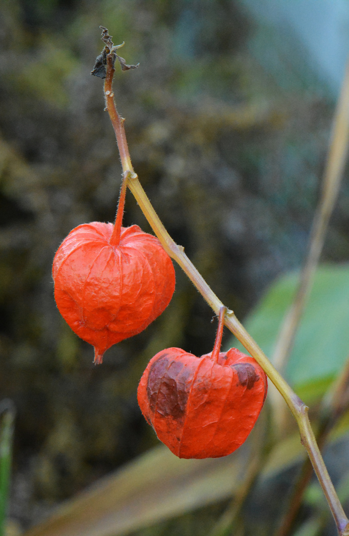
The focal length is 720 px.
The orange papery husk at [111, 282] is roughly 44 mm across.
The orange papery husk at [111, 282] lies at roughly 260 mm from the camera.
